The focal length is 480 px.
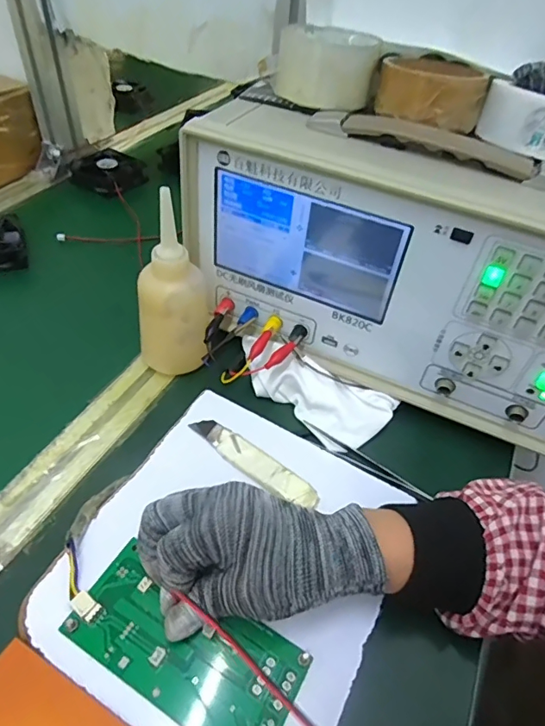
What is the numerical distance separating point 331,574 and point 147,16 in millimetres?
581

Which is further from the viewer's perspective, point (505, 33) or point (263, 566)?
point (505, 33)

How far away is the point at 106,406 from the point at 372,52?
360 mm

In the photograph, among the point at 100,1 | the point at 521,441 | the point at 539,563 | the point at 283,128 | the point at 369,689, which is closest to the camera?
the point at 539,563

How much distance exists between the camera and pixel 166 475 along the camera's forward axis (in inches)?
14.11

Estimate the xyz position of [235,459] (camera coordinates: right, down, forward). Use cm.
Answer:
(-2.8, 7.3, 36.6)

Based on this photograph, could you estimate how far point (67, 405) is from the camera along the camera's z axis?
529mm

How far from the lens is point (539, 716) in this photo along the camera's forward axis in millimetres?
776

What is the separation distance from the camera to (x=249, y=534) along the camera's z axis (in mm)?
259

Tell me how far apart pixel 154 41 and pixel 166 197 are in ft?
1.017

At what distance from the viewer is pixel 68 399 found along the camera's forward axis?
0.531 meters

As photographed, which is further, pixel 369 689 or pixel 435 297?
pixel 435 297

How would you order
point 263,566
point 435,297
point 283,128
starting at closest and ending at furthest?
point 263,566
point 283,128
point 435,297

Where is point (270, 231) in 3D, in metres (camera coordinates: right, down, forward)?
(-0.002, -0.106, 0.389)

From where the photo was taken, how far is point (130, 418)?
40.8 cm

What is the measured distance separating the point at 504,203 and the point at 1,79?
0.679 metres

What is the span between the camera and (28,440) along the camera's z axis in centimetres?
50.1

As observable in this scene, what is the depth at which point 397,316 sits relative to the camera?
50.0cm

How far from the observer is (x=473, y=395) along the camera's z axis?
40.1 cm

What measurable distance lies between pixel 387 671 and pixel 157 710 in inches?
6.13

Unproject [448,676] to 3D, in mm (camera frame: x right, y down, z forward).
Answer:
(117, 208, 319)

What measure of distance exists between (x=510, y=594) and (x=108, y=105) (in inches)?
31.22

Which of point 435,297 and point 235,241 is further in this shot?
point 435,297
